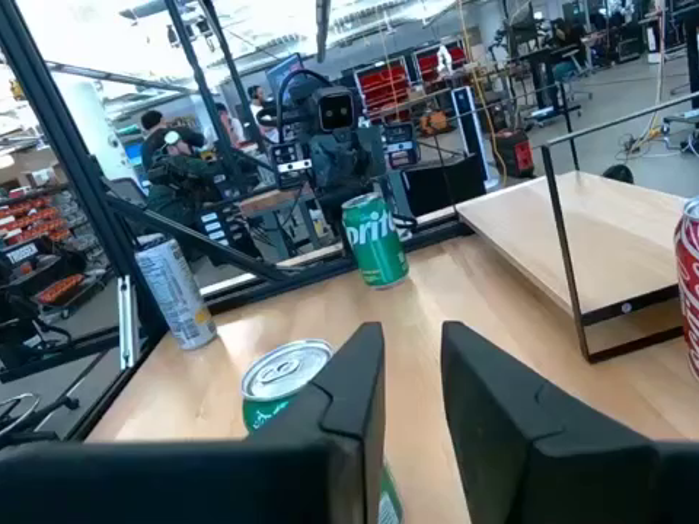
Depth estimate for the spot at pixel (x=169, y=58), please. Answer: It's 424.4 cm away.
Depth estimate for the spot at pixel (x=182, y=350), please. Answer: It's 67.5 cm away.
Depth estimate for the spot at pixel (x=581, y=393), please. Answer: It's 33.4 cm away.
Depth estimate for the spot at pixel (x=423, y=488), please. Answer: It's 30.4 cm away.
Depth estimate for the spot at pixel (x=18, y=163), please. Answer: It's 398.7 cm away.
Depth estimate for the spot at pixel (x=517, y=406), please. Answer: It's 6.7 cm away.
